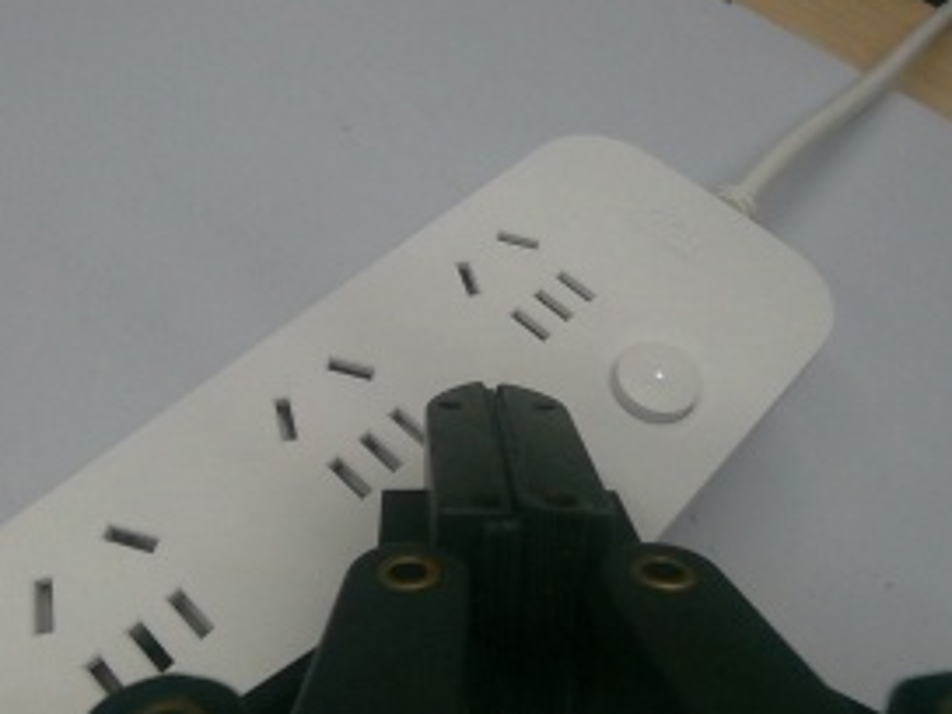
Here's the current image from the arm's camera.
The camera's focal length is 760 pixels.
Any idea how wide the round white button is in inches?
0.6 inches
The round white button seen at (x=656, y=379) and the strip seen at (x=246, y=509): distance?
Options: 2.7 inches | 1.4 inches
2.7 inches
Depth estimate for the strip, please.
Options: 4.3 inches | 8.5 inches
4.3 inches
